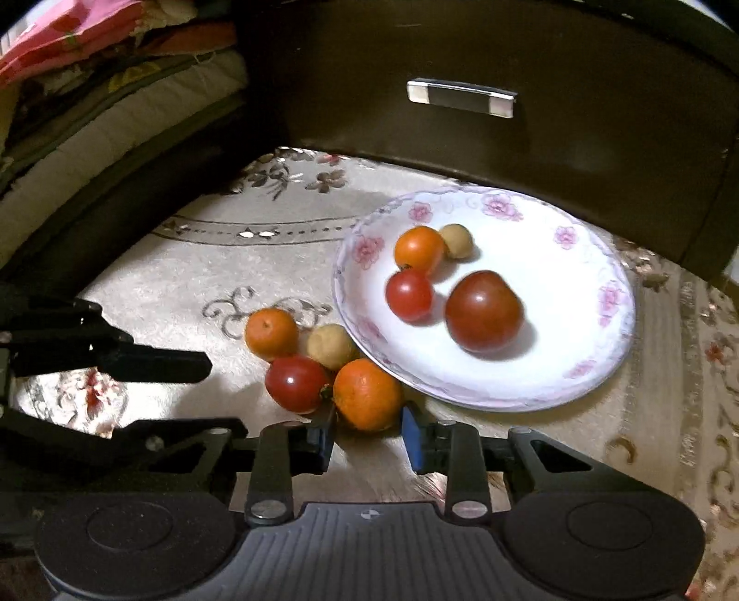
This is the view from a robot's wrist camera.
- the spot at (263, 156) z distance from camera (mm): 372
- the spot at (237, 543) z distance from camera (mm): 45
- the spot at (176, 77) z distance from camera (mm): 254
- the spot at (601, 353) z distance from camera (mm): 146
